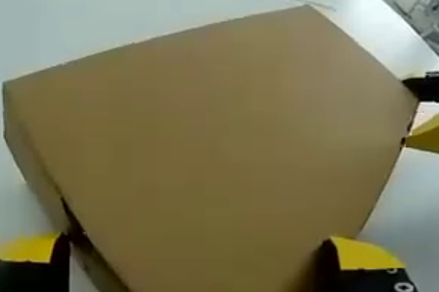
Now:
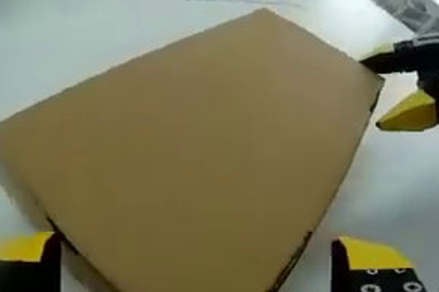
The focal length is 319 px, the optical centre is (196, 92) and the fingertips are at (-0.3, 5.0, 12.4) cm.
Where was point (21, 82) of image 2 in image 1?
[44, 42]
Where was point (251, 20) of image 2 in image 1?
[292, 14]
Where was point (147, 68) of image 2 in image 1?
[179, 46]
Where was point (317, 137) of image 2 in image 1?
[350, 148]
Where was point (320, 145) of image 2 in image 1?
[353, 155]
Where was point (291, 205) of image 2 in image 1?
[319, 215]
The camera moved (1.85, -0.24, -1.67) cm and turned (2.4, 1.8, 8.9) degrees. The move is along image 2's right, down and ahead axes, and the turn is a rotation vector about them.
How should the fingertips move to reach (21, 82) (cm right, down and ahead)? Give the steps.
Match in image 1: (44, 42)
Lens distortion: too large to triangulate
Depth: about 30.4 cm
Right of the camera: about -18.7 cm
Down from the camera: about -1.2 cm
From the fingertips = (right, down, depth) - fingertips = (-18.7, -1.2, 30.4) - (-0.3, 5.0, 12.4) = (-18.4, -6.2, 18.0) cm
Would the fingertips close on that exact spot? no
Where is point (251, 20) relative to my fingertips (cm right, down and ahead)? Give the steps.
Match in image 1: (292, 14)
Lens distortion: too large to triangulate
Depth: about 30.7 cm
Right of the camera: about 5.4 cm
Down from the camera: about -7.2 cm
From the fingertips = (right, down, depth) - fingertips = (5.4, -7.2, 30.7) - (-0.3, 5.0, 12.4) = (5.7, -12.2, 18.3) cm
Would the fingertips close on that exact spot? no
